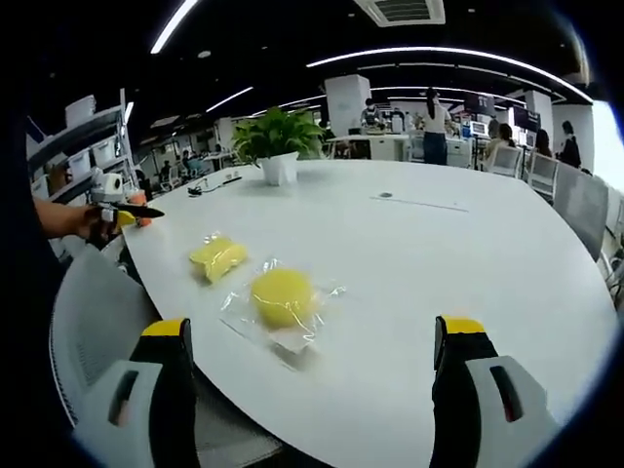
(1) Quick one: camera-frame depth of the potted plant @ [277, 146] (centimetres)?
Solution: 74.4
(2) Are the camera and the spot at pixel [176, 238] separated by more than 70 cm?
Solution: No
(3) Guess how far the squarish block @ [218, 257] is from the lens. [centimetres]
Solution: 33.7
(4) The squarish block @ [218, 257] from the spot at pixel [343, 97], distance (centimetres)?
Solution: 604.6
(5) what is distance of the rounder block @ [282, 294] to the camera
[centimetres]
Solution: 24.0
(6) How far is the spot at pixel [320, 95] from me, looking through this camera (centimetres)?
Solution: 528.3
